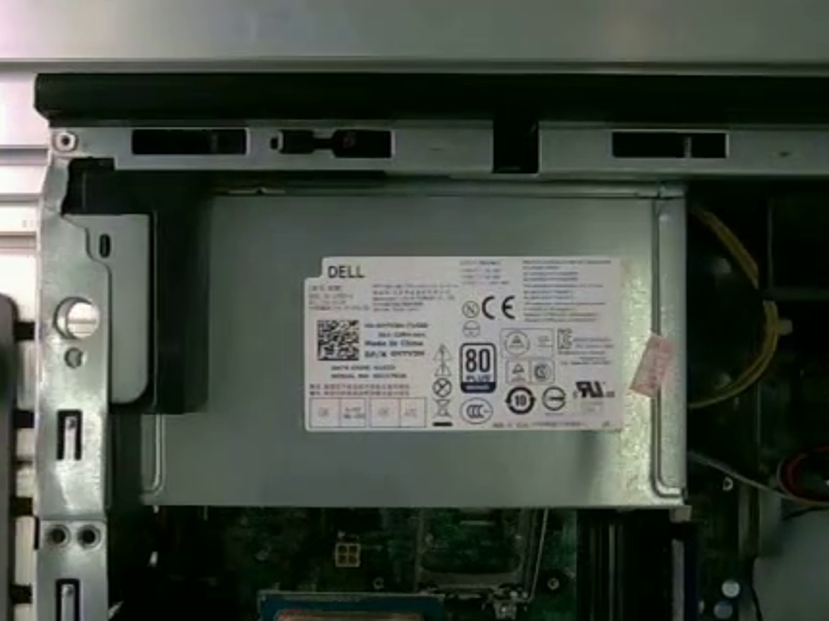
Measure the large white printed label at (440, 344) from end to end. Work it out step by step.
Real size ≈ 7.7 cm
Endpoints: (305, 344), (619, 344)
Size in the image = 619 - 305 = 314 px
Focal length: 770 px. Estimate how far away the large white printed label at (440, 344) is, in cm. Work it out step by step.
Depth = focal length · real size / size in the image = 770 · 7.7 / 314 = 18.9 cm
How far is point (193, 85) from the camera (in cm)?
17.3
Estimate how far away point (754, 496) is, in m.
0.33
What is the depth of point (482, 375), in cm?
18.6
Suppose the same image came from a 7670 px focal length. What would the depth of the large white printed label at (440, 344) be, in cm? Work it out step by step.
Depth = focal length · real size / size in the image = 7670 · 7.7 / 314 = 188.1 cm
